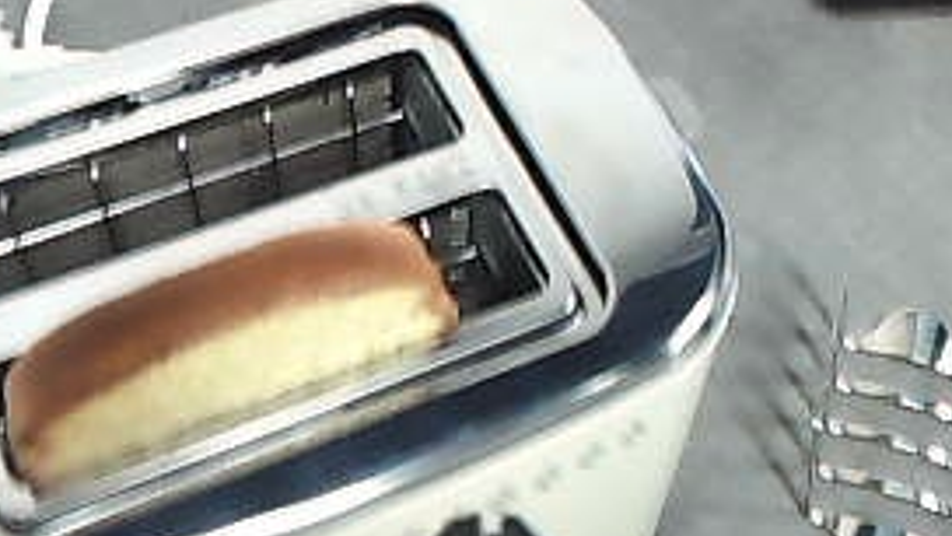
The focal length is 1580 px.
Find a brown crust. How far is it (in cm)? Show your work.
Pixel: (344, 260)
Edge pixels: (5, 387), (432, 262)
Span in pixels = sqrt((432 - 5)^2 + (387 - 262)^2) = 445 px
Actual span ≈ 10.1 cm
Depth = focal length * actual span / span in pixels = 1580 * 10.1 / 445 = 35.9 cm
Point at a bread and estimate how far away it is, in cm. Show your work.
Pixel: (204, 348)
Edge pixels: (9, 424), (433, 259)
Span in pixels = sqrt((433 - 9)^2 + (424 - 259)^2) = 455 px
Actual span ≈ 10.4 cm
Depth = focal length * actual span / span in pixels = 1580 * 10.4 / 455 = 36.1 cm
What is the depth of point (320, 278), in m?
0.36
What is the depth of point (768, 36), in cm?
68.4
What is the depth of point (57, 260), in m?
0.44
